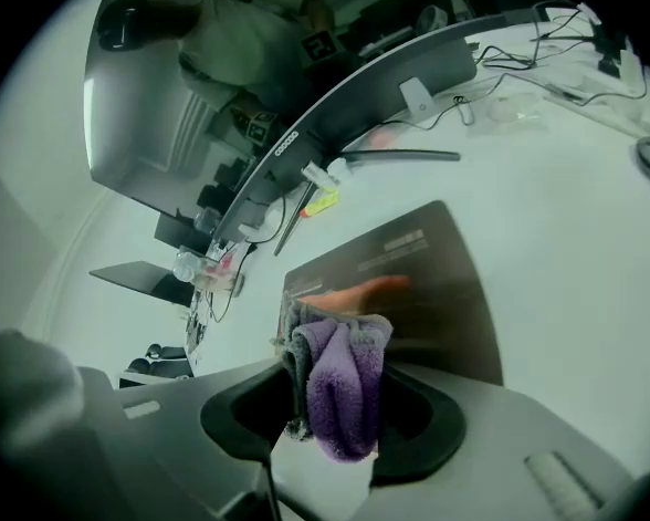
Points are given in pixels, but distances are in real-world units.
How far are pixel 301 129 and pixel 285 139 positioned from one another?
0.97 inches

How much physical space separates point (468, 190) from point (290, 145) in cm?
21.3

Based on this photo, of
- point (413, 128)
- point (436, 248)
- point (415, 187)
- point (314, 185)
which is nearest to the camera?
point (436, 248)

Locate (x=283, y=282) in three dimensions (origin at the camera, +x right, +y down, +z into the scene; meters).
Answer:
(-0.069, 0.036, 0.271)

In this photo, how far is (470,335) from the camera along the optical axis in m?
0.077

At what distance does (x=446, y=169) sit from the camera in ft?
0.457

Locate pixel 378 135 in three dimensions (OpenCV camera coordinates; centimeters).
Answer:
(8.2, -19.9, 22.6)

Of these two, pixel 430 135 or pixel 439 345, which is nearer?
pixel 439 345

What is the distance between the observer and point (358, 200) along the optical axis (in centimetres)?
21.9

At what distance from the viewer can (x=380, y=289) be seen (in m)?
0.139

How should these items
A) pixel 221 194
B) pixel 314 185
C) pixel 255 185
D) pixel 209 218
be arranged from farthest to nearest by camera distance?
pixel 221 194
pixel 209 218
pixel 314 185
pixel 255 185

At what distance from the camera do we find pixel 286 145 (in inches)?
7.92

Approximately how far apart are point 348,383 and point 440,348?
0.222 feet

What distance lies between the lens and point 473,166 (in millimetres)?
117

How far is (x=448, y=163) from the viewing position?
0.140 metres

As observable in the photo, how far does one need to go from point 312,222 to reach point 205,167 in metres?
4.165

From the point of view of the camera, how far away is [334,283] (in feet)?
0.601

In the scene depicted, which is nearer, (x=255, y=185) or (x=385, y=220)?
(x=385, y=220)

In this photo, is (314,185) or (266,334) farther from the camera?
(314,185)

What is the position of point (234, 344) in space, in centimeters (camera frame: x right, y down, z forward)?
(-21.0, 19.0, 33.4)

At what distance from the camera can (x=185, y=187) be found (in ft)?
9.849

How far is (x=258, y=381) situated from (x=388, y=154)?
10.25 inches

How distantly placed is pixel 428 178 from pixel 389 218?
2.43 inches
